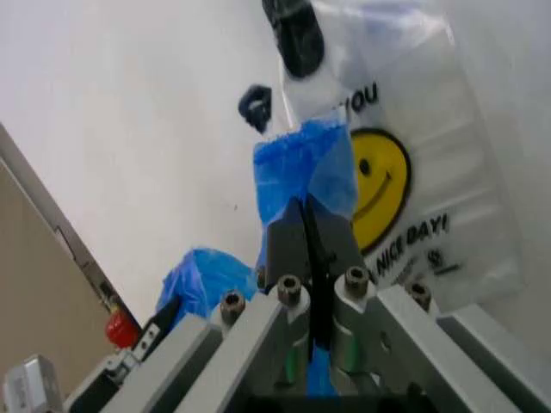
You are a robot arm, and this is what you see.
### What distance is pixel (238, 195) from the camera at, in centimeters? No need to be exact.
52 centimeters.

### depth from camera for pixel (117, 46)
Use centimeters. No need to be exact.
50 centimeters.

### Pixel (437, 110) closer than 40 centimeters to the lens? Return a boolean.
True

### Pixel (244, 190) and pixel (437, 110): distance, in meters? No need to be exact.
0.31 meters.

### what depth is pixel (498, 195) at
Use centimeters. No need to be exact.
33 centimeters.

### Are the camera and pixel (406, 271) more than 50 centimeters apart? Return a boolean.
False

